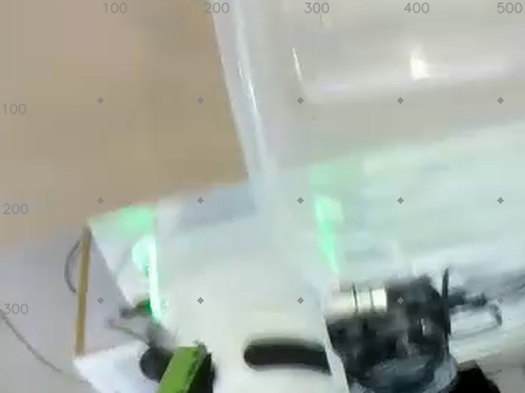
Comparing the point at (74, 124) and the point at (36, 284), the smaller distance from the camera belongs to the point at (74, 124).
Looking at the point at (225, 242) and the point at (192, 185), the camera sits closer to the point at (192, 185).
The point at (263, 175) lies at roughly 331 millimeters from the camera.
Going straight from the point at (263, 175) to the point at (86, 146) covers 97 millimeters.
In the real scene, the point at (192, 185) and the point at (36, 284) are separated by 1396 millimeters, point to point.
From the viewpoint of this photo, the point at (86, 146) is 302 millimeters away.
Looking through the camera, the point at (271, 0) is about 266 millimeters away.
